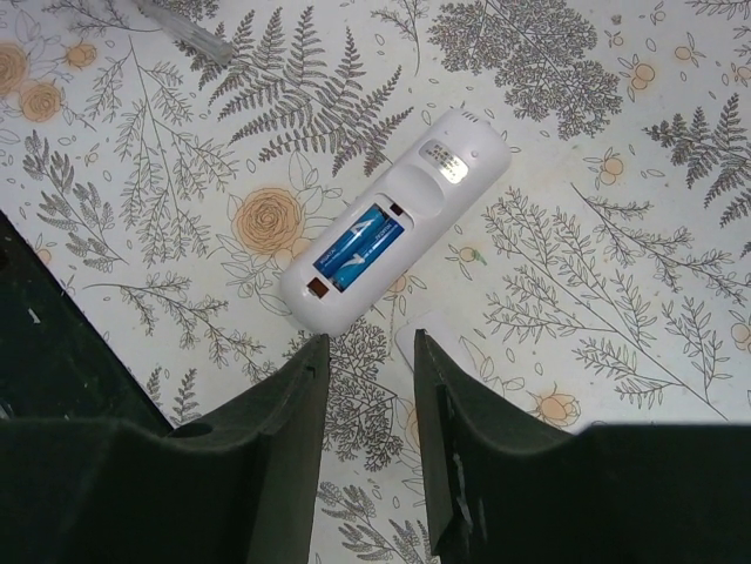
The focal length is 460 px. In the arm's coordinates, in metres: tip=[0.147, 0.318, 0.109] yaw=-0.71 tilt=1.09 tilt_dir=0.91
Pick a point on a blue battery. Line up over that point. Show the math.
Blue battery: pixel (371, 220)
Going straight down, the gripper lands at: (393, 362)
Error right in the image ≈ -0.008 m
Error up in the image ≈ 0.069 m
Image right, in the arm's axes = (cos(yaw), sin(yaw)) = (cos(-0.71), sin(-0.71)) = (0.758, -0.652)
Image up, in the arm's axes = (-sin(yaw), cos(yaw)) = (0.652, 0.758)
Move = error right × image right + error up × image up = -0.008 × (0.758, -0.652) + 0.069 × (0.652, 0.758) = (0.039, 0.058) m
New position = tip + move = (0.147, 0.318) + (0.039, 0.058) = (0.186, 0.376) m
Length of the move = √(0.039² + 0.058²) = 0.070 m
Lined up already (within 0.02 m)? 0.070 ≥ 0.02, so no
